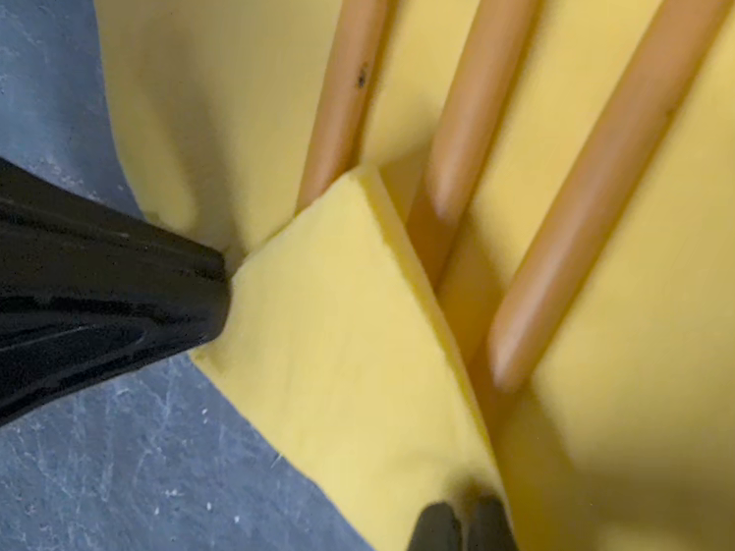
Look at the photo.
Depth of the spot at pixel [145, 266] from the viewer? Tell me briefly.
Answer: It's 12.8 cm away.
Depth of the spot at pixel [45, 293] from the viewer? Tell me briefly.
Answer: It's 11.7 cm away.
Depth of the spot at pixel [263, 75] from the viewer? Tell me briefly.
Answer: It's 12.8 cm away.
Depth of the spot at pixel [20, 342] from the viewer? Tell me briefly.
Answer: It's 13.8 cm away.
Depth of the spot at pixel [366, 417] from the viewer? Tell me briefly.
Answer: It's 11.4 cm away.
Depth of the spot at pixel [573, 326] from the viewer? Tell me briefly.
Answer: It's 9.1 cm away.
